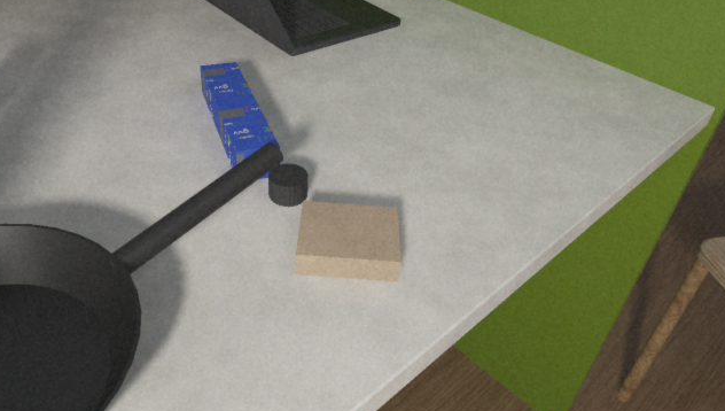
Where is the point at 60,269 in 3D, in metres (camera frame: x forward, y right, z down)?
(0.476, -0.241, 0.051)

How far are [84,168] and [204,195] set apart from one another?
192 mm

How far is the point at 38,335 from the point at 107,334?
1.96 inches

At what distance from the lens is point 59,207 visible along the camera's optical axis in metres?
0.560

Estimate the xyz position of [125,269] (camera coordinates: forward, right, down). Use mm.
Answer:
(448, -177, 48)

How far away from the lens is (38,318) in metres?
0.456

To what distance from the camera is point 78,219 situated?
549 mm

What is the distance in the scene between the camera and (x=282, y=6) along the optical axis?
37.33 inches

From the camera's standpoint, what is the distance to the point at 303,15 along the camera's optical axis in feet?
3.038

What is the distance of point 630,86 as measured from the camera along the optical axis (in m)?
0.855

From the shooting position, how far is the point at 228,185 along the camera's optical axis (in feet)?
1.668

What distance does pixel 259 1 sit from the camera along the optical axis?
0.769 m

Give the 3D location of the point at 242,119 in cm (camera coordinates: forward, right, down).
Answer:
(63.3, -12.7, -9.1)

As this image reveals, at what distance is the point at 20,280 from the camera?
0.480m
